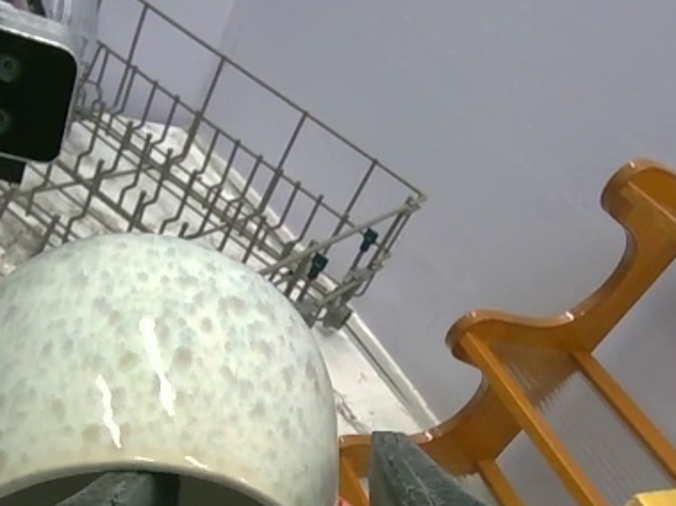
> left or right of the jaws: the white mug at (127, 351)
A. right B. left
B. left
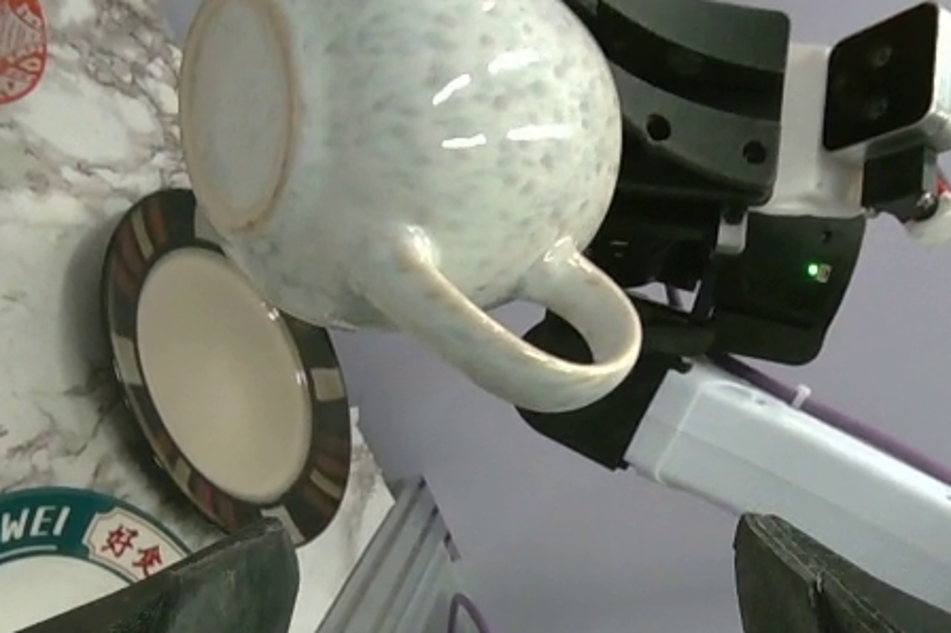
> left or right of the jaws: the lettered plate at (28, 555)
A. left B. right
A. left
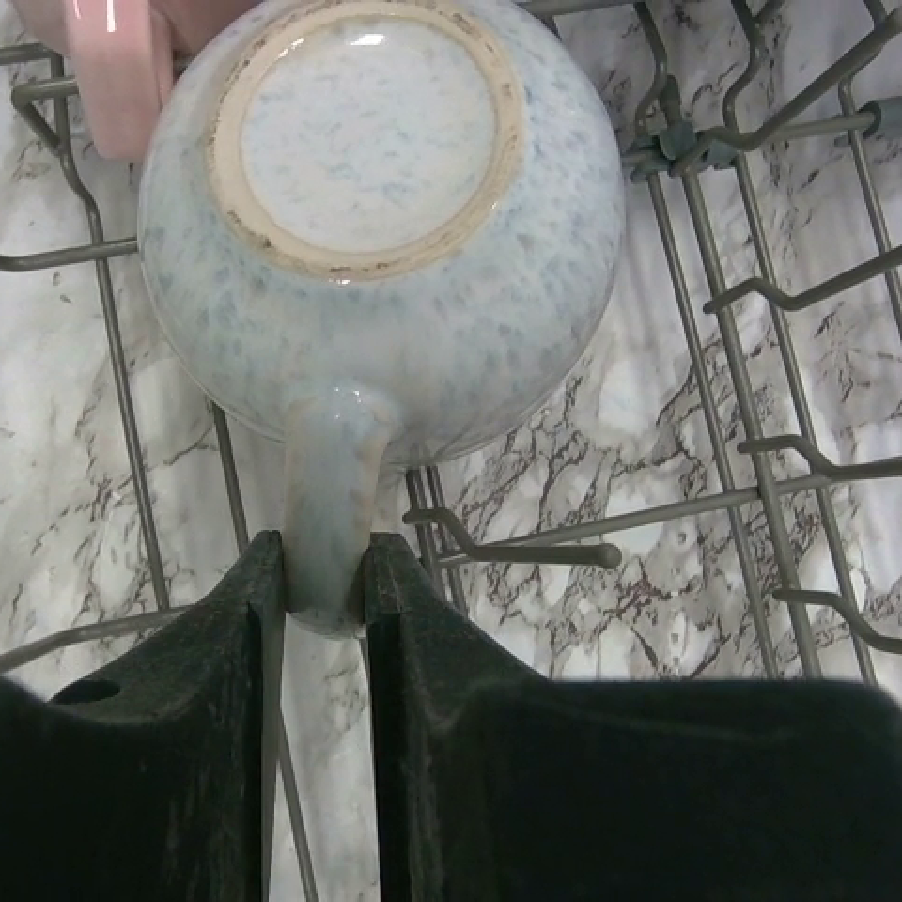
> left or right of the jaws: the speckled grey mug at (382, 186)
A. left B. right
B. right
